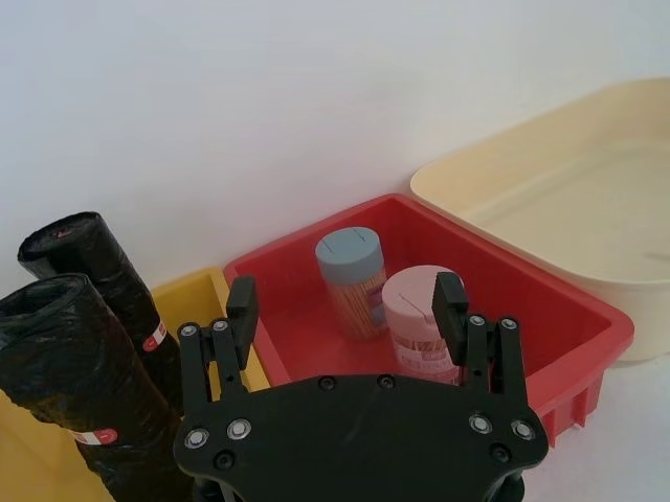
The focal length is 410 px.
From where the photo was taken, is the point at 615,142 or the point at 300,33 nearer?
the point at 300,33

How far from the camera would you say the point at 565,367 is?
21.7 cm

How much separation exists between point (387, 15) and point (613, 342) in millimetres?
307

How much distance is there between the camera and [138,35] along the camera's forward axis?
29.9 centimetres

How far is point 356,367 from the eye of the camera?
32.5 centimetres

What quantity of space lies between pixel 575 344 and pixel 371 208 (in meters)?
0.208

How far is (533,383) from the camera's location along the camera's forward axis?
0.212 meters

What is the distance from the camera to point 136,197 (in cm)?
33.6

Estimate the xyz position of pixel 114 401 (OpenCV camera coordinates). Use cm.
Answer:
(-10.8, 7.6, 19.9)

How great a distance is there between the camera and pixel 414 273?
27.3 cm

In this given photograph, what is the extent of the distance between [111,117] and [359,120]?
0.209 m

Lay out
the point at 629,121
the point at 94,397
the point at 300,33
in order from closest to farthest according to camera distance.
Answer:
1. the point at 94,397
2. the point at 300,33
3. the point at 629,121

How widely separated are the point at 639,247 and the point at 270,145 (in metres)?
0.346

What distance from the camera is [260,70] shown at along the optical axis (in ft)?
1.116

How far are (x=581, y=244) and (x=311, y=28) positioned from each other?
31.7cm

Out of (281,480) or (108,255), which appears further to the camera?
(108,255)

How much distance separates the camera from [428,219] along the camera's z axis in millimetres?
365

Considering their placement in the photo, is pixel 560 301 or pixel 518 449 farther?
pixel 560 301

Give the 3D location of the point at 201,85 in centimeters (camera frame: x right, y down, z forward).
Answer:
(-10.8, -12.8, 32.8)

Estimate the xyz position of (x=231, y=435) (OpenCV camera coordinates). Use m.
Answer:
(-0.026, 0.048, 0.102)

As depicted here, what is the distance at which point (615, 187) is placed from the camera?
1.507 feet

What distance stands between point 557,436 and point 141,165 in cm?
35.0

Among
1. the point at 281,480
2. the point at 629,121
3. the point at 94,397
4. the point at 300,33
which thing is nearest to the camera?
the point at 281,480
